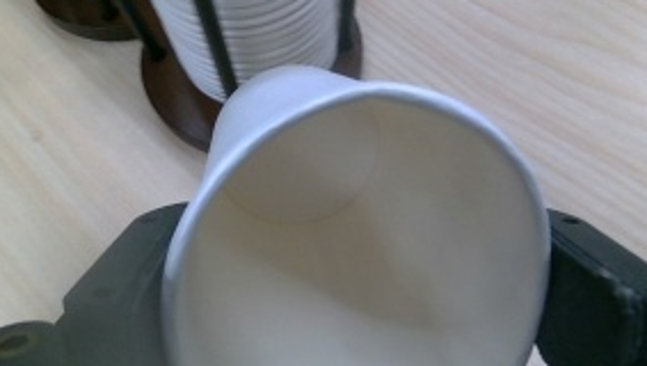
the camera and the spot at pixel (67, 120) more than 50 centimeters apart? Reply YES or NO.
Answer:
NO
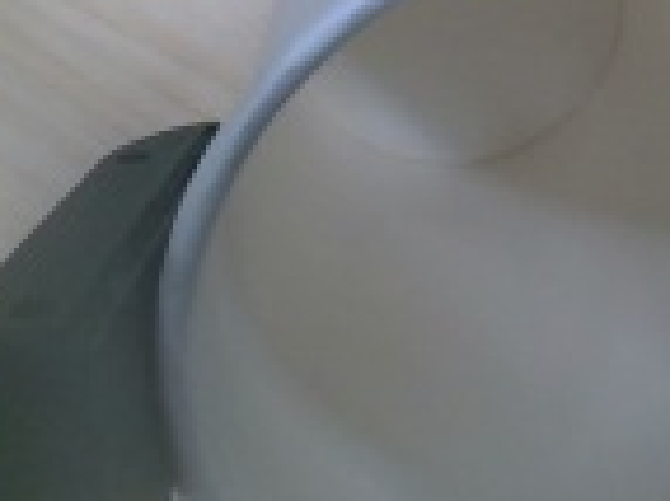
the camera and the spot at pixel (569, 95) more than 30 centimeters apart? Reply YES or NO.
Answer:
NO
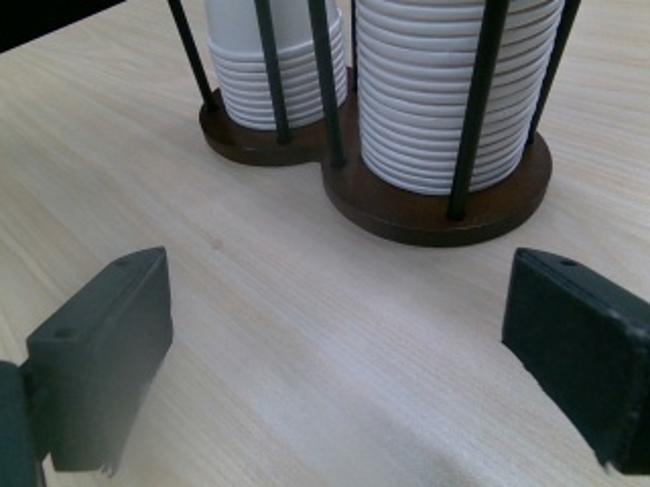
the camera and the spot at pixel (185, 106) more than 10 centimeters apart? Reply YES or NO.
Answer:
YES
